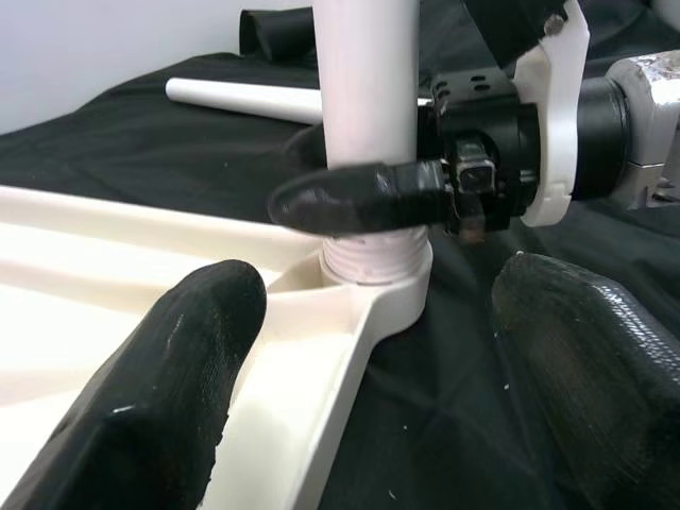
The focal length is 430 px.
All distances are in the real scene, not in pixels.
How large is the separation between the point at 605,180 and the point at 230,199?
9.14 inches

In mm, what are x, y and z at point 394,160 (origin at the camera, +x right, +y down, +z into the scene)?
(19, -36, 167)

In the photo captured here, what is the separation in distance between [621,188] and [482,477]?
12.0cm

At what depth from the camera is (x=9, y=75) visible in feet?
1.32

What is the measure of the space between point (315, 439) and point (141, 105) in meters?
0.41

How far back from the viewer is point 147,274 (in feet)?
0.70

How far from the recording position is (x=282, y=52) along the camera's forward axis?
516 millimetres

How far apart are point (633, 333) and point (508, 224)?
0.11 meters

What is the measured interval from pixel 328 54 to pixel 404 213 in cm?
6.2

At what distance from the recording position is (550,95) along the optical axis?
13.9cm

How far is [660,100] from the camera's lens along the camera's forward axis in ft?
0.46

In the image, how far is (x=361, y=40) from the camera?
145 mm

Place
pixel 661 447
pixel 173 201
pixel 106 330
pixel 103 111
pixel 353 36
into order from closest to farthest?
pixel 661 447 → pixel 353 36 → pixel 106 330 → pixel 173 201 → pixel 103 111

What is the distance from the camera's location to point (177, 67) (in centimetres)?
51.1

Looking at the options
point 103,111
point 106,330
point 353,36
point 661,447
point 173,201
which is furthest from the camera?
point 103,111

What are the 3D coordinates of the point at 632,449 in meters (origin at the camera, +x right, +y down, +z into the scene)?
(0.040, 0.027, 0.060)

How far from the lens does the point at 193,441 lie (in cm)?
6.2

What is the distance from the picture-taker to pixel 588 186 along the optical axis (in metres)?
0.16

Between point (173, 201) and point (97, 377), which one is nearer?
point (97, 377)

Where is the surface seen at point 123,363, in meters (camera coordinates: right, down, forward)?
(-0.031, 0.016, 0.061)

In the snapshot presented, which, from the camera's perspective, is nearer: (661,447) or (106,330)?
(661,447)

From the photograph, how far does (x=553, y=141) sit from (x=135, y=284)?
0.622 feet

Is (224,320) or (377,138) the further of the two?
(377,138)
